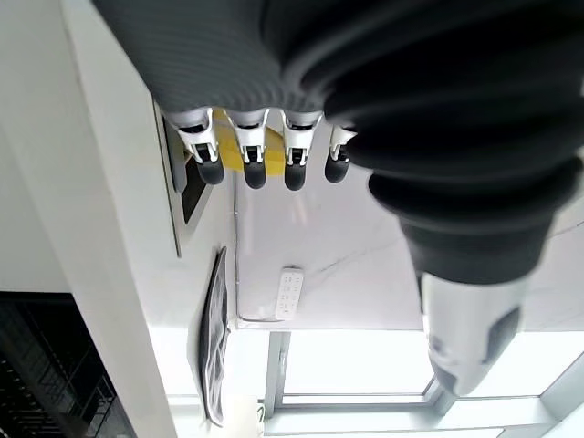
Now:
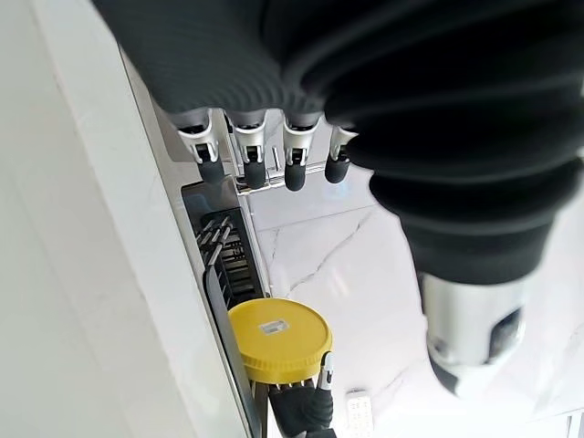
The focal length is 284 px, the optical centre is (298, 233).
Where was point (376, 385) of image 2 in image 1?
[313, 267]
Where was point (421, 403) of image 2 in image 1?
[347, 291]
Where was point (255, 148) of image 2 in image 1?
on the gripper
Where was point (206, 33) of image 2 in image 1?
on the gripper
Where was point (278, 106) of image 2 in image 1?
on the gripper
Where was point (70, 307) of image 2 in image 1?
out of view
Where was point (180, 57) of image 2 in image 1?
on the gripper
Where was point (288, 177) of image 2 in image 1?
on the gripper
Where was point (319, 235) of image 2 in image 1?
hidden
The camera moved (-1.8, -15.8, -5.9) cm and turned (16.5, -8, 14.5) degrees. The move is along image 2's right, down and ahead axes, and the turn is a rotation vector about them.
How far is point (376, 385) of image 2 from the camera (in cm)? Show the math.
Same point in image 1: (313, 267)
Lens distortion: small
Corrected for the turn = (313, 267) rotated by (-16.5, 8, -14.5) degrees = (376, 345)
Parallax in y = 345 − 385 = -40 px
Pixels from centre = 345 − 233 = 112 px
Depth = (focal length × move down − pixels from centre × move ahead) / parallax = (284 × (-15.8) − 112 × (-5.9)) / (-40) = (-4487.2 − (-660.8)) / (-40) = -3826.4 / (-40) = 95.7 cm
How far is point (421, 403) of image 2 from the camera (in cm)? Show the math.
Same point in image 1: (347, 291)
Lens distortion: small
Corrected for the turn = (347, 291) rotated by (-16.5, 8, -14.5) degrees = (423, 365)
Parallax in y = 365 − 403 = -38 px
Pixels from centre = 365 − 233 = 132 px
Depth = (focal length × move down − pixels from centre × move ahead) / parallax = (284 × (-15.8) − 132 × (-5.9)) / (-38) = (-4487.2 − (-778.8)) / (-38) = -3708.4 / (-38) = 97.6 cm
